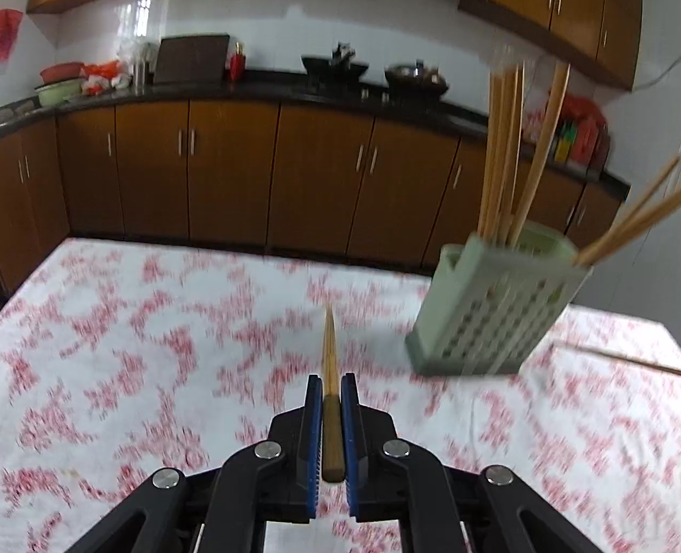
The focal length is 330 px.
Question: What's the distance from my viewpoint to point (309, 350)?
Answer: 27.8 centimetres.

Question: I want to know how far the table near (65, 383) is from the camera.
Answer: 18.5 centimetres.

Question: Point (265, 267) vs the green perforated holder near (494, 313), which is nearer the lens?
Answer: The green perforated holder near (494, 313).

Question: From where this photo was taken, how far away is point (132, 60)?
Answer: 125.5 centimetres.

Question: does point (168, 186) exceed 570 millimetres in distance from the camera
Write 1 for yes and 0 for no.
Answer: 1

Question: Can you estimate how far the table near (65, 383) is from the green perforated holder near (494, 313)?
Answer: 34.9 centimetres.

